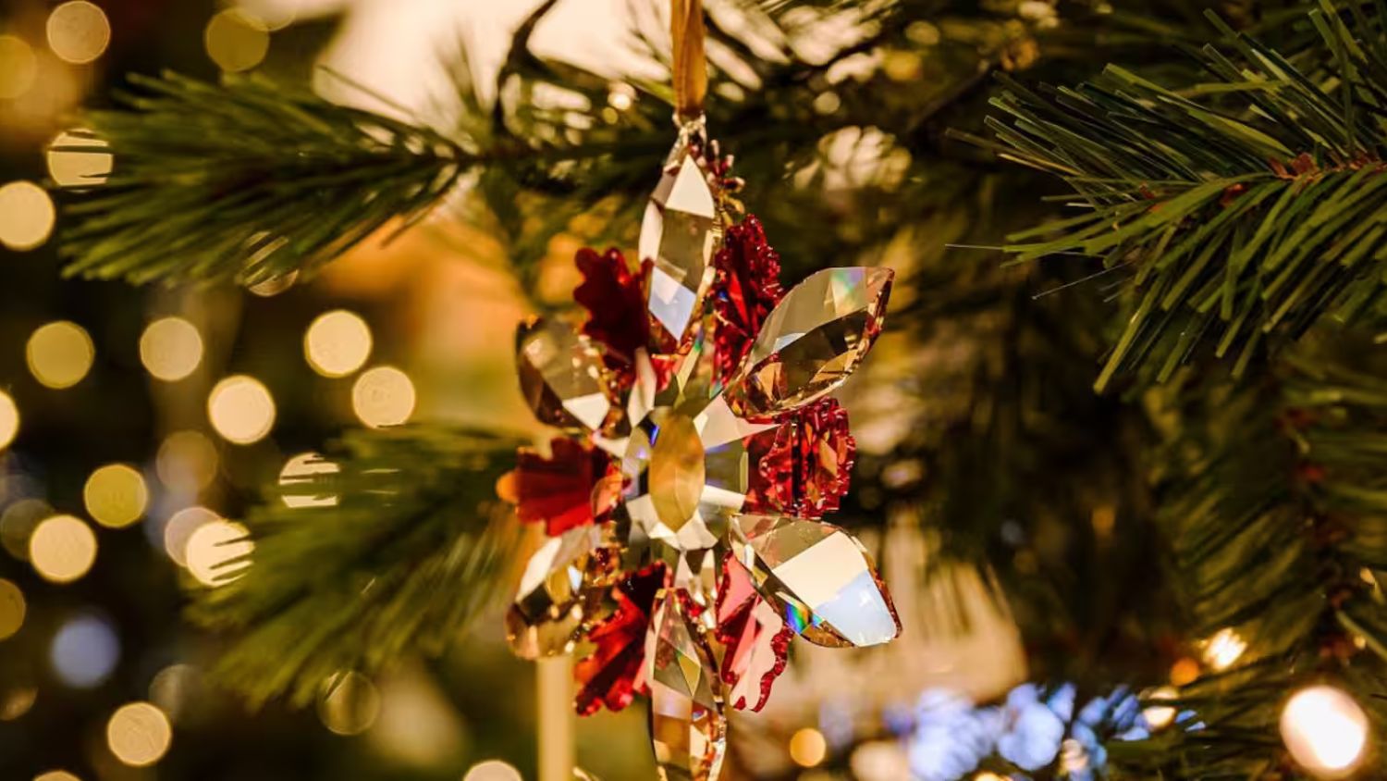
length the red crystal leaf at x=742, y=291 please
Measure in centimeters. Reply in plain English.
around 2.0 cm
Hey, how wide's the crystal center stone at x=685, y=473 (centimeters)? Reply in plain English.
Maybe 1.5 cm.
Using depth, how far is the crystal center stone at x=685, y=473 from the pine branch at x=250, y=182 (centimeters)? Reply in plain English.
About 7.0 cm apart.
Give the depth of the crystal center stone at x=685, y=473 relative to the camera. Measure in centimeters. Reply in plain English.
The camera is 22.9 cm from the crystal center stone at x=685, y=473.
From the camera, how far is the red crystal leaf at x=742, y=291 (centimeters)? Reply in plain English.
Maybe 22.7 cm.
